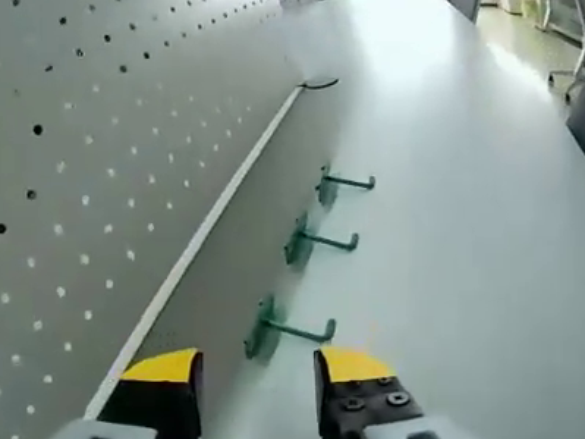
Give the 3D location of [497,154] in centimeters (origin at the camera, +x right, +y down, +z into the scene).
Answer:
(18.2, -5.3, 22.5)

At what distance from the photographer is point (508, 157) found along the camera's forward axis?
0.718 ft

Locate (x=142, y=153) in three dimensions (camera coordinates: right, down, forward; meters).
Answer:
(-0.103, -0.046, 0.194)

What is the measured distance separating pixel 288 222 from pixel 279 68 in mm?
250

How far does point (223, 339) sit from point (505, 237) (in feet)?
0.64

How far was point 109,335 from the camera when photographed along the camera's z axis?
170 millimetres

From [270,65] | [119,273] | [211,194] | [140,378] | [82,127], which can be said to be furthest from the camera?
[270,65]

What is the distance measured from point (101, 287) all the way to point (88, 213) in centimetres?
4.8

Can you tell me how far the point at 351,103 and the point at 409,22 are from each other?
1.619 ft

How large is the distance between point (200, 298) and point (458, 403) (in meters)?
0.18

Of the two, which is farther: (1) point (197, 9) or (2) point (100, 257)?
(1) point (197, 9)

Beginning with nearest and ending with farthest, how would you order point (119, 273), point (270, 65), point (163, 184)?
point (119, 273) → point (163, 184) → point (270, 65)

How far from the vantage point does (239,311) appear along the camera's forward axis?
0.637 feet

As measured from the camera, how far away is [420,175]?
0.24 m

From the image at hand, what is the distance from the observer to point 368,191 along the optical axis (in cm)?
24.3

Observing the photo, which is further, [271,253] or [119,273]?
[271,253]

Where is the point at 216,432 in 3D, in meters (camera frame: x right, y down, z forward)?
(-0.037, 0.117, 0.137)

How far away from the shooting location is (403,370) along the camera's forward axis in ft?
0.46

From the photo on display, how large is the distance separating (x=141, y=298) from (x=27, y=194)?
0.11 metres

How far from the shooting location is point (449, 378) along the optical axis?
127 mm

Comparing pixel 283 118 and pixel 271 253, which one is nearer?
pixel 271 253

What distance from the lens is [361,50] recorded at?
1.737ft

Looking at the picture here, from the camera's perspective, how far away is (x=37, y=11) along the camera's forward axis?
100 mm
